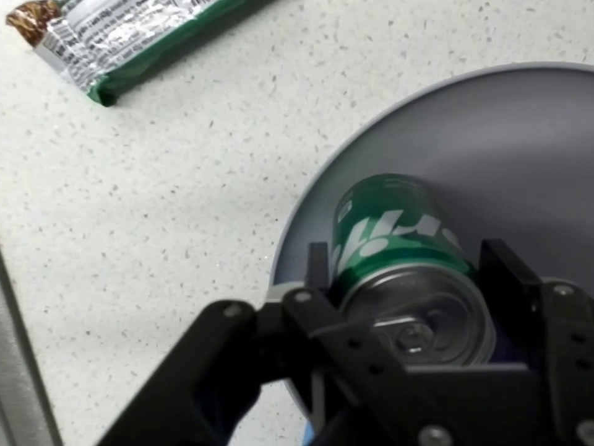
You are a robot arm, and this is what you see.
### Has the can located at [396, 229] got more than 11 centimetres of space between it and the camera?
yes

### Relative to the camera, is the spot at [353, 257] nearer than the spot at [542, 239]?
yes

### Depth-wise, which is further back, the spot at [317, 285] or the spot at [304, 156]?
the spot at [304, 156]

